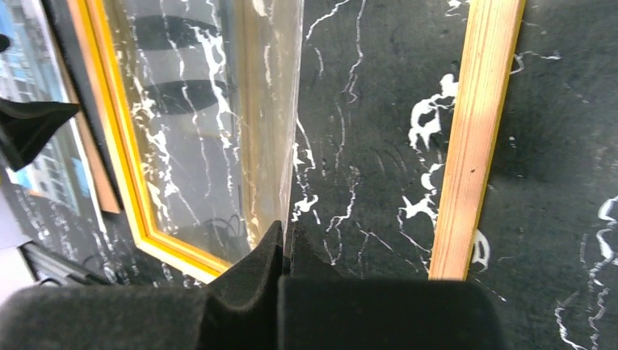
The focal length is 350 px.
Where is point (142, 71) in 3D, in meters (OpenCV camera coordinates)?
(-0.144, -0.089, 0.303)

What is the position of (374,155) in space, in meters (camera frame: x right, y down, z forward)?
(0.039, -0.011, 0.211)

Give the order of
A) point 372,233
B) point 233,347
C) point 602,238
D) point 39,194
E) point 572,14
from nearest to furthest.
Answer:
point 233,347 → point 572,14 → point 602,238 → point 372,233 → point 39,194

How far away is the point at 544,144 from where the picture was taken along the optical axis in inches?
6.33

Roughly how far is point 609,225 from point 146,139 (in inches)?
13.72

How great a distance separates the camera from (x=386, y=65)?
0.188 meters

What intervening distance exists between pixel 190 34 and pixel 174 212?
0.181 metres

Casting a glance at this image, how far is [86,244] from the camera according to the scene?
543 millimetres

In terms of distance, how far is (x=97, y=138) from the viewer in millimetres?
393

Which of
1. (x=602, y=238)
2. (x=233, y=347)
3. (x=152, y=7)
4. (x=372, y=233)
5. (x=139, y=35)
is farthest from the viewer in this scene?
(x=139, y=35)

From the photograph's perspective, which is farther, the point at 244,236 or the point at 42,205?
the point at 42,205

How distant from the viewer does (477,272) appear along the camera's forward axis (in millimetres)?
201

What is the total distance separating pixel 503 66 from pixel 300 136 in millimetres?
123

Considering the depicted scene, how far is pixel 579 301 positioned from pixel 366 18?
182 mm

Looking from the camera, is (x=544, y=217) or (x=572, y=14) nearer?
(x=572, y=14)

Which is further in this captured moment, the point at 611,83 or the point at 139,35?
the point at 139,35

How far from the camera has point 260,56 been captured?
0.755 ft

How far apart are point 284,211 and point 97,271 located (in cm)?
46.0

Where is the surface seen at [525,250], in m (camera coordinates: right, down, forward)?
(0.113, 0.039, 0.182)

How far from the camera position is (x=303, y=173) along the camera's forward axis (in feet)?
0.805

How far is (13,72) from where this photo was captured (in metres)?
0.442

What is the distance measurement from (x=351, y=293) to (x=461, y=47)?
6.49 inches

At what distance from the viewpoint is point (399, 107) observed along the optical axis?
0.192 metres
